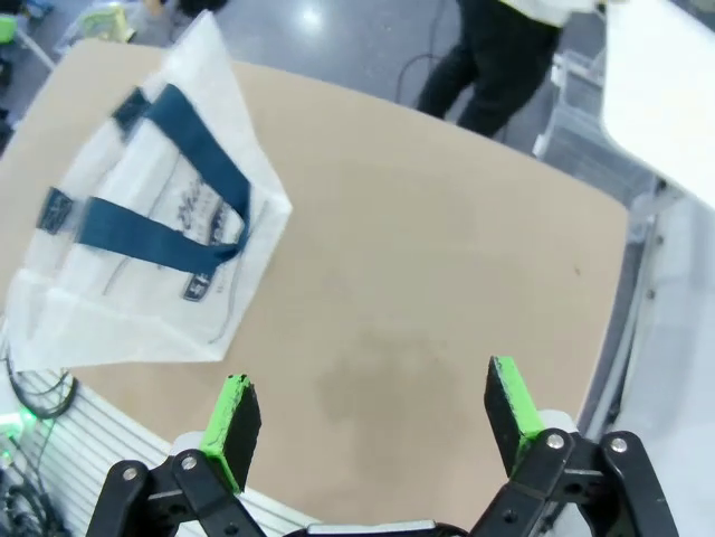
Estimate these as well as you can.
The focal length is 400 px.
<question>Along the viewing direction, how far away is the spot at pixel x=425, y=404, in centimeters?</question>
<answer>About 51.8 cm</answer>
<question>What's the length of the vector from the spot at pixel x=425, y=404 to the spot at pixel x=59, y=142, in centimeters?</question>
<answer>About 80.5 cm</answer>
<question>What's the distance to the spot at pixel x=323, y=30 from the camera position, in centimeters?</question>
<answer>About 183.1 cm</answer>
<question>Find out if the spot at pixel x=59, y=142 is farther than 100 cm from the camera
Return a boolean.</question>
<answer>False</answer>
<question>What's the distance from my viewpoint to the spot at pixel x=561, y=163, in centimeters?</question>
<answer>About 159.3 cm</answer>
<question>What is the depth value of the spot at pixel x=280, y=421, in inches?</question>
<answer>About 20.1 in</answer>
